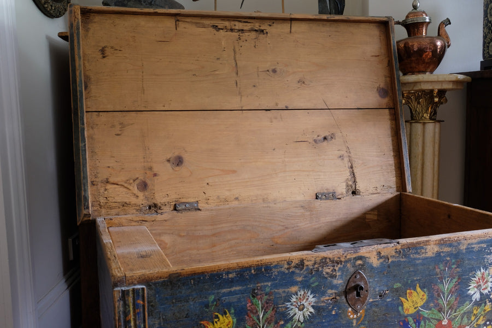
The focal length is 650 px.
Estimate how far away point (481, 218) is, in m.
1.931
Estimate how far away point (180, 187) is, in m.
2.135
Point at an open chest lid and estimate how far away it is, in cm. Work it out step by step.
Pixel: (233, 109)
Endpoints: (74, 106), (399, 109)
Span in the image = √((399 − 74)² + (109 − 106)²) = 325 px
Actual span ≈ 110.8 cm
Distance from the camera = focal length × actual span ÷ span in the image = 650 × 110.8 ÷ 325 = 221.6 cm
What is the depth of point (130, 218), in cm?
205.6
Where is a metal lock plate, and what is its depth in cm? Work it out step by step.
Pixel: (357, 291)
Endpoints: (357, 311), (358, 271)
Span in the image = √((358 − 357)² + (311 − 271)²) = 40 px
Actual span ≈ 10.3 cm
Distance from the camera = focal length × actual span ÷ span in the image = 650 × 10.3 ÷ 40 = 167.4 cm
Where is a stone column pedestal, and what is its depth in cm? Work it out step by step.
Pixel: (426, 126)
Endpoints: (422, 195), (429, 75)
Span in the image = √((429 − 422)² + (195 − 75)²) = 120 px
Actual span ≈ 48.8 cm
Distance from the camera = focal length × actual span ÷ span in the image = 650 × 48.8 ÷ 120 = 264.3 cm
